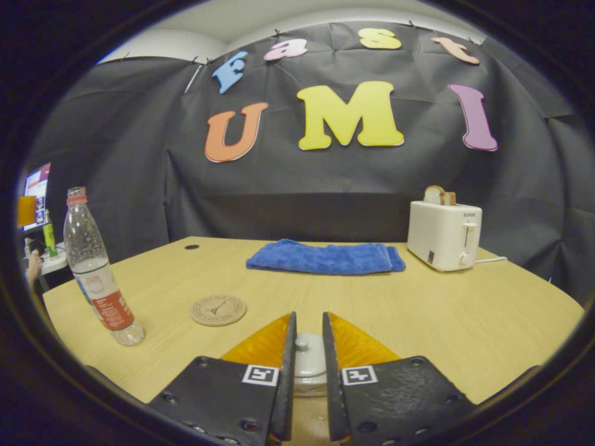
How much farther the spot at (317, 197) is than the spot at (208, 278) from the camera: 238 millimetres.
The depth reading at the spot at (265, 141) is 704 millimetres.
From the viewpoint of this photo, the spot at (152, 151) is 798 millimetres away.
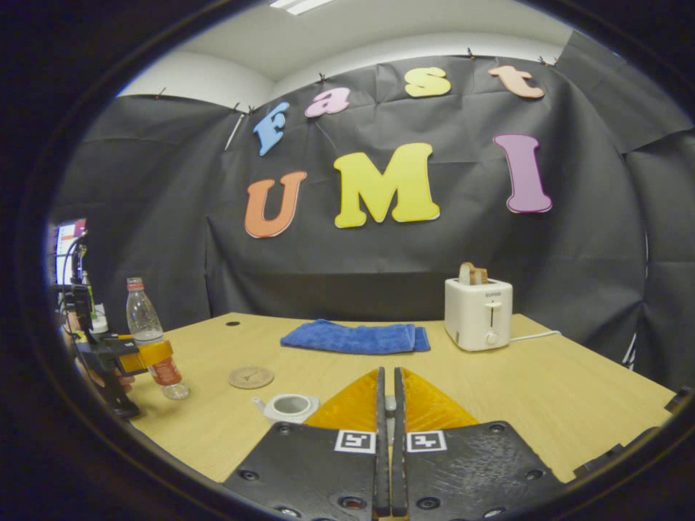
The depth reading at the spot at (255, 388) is 329 millimetres.
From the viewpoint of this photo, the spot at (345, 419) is 82 millimetres away.
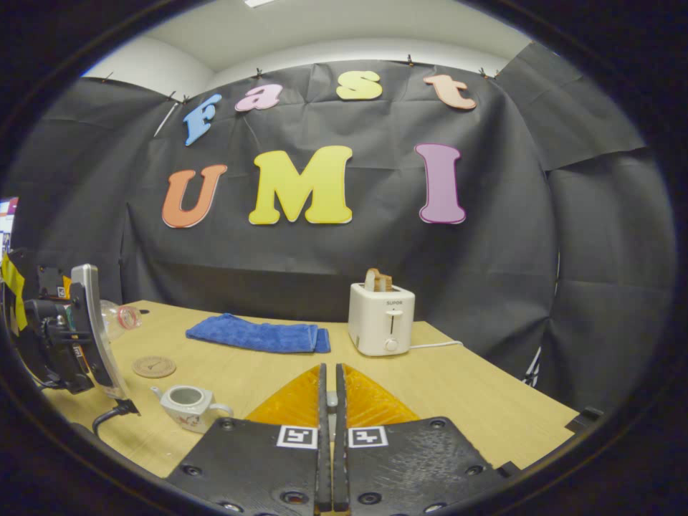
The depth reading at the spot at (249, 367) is 385 millimetres.
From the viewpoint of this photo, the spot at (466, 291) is 652 millimetres away.
